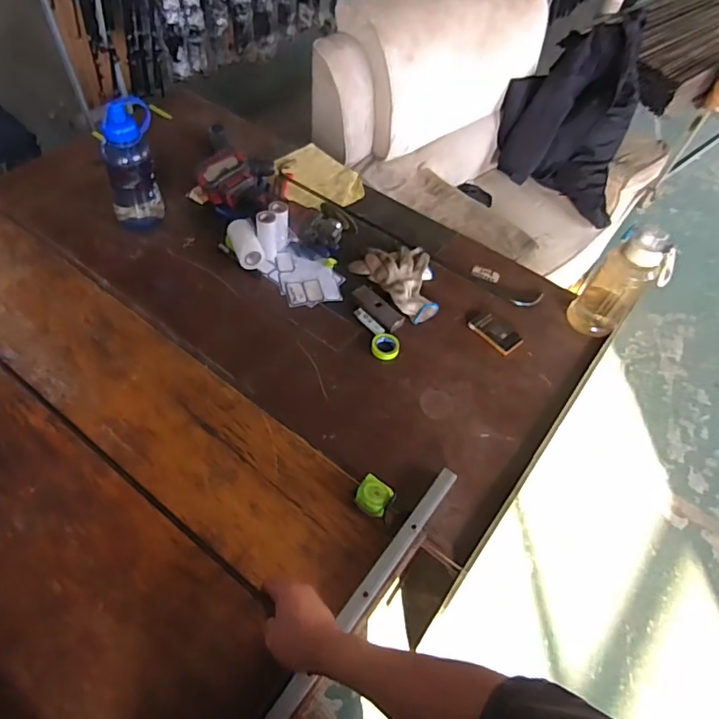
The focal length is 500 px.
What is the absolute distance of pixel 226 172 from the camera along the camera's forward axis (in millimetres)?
1165

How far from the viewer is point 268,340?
3.233 ft

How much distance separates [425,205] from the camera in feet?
5.476

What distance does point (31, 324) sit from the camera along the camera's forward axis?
931mm

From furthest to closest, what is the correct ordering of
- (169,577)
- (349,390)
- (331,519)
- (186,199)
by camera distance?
(186,199)
(349,390)
(331,519)
(169,577)

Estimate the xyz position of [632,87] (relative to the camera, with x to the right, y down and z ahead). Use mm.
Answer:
(991, -989, 2002)

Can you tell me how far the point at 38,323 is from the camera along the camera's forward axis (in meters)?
0.934

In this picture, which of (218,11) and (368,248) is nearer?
(368,248)

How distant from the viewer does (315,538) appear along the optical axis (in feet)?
2.570

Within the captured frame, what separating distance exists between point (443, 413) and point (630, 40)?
1.786 m

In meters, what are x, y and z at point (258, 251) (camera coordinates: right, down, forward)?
(-0.220, -0.229, 1.078)

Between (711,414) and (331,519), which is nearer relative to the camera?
(331,519)

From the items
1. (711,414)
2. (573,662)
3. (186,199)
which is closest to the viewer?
(186,199)

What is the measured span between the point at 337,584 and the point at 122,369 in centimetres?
54.7

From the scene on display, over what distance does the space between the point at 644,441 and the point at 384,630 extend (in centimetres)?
112.3

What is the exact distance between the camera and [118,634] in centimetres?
64.8

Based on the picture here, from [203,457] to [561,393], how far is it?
682 millimetres

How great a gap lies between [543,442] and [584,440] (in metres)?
0.962

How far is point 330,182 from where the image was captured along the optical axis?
4.324 ft

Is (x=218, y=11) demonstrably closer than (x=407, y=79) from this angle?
No

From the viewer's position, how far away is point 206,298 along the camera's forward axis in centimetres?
102.5

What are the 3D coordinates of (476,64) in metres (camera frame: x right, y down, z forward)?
(0.383, -0.980, 1.784)

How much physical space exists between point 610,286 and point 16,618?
1.150m
